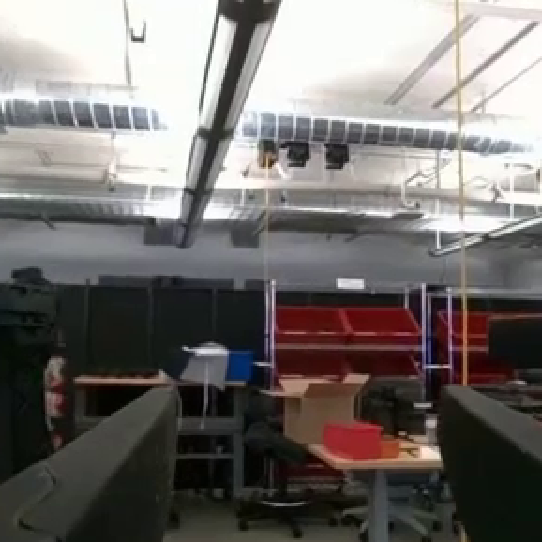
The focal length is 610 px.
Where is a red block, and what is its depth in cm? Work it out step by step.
Position in the image: (351, 437)
Endpoints: (323, 440), (379, 440)
Apparent size = 379 - 323 = 56 px
True size ~ 23.4 cm
Distance from the camera = focal length * true size / apparent size = 610 * 23.4 / 56 = 254.9 cm
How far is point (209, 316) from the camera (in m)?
4.48
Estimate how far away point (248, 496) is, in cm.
413.3
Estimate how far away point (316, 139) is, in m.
3.99
